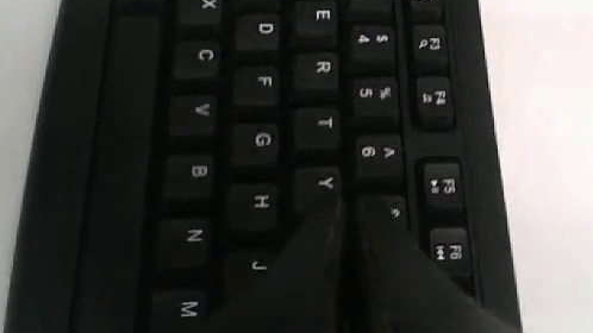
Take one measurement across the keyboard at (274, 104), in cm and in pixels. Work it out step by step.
Real size: about 14.3 cm
Edges: (35, 135), (486, 78)
Size in the image = sqrt((486 - 35)^2 + (135 - 78)^2) = 455 px
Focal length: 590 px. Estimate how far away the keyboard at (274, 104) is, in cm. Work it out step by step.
Distance = focal length * real size / size in the image = 590 * 14.3 / 455 = 18.5 cm
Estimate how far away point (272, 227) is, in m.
0.17
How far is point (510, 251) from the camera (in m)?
0.17
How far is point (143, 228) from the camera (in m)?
0.17
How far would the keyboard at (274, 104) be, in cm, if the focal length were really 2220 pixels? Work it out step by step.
Distance = focal length * real size / size in the image = 2220 * 14.3 / 455 = 69.8 cm
